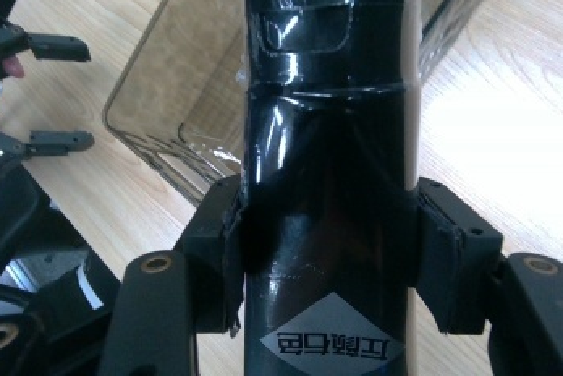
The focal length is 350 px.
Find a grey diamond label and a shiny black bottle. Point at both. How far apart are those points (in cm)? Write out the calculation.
Grey diamond label: pixel (330, 342), depth ~ 8.1 cm
Shiny black bottle: pixel (327, 230), depth ~ 7.7 cm
Offset across the image ~ 2.6 cm
Depth offset = 8.1 - 7.7 = 0.4 cm
Total distance = sqrt(offset across the image**2 + depth offset**2) = sqrt(2.6**2 + 0.4**2) = 2.6 cm
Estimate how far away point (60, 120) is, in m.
0.36
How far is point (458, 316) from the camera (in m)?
0.07
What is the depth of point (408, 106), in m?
0.08
